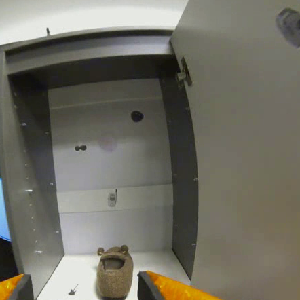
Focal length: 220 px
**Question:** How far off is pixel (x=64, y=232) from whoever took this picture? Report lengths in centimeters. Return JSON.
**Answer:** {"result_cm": 60}

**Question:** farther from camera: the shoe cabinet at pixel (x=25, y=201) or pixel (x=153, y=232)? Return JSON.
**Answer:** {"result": "pixel (x=153, y=232)"}

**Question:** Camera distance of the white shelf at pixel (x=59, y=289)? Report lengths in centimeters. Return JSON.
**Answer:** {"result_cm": 37}

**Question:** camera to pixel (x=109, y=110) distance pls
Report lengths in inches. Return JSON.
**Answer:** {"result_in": 26}

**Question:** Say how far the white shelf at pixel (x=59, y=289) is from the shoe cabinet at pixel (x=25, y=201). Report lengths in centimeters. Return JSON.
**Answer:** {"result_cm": 25}

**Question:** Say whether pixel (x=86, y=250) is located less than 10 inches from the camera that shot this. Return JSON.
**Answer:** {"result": false}

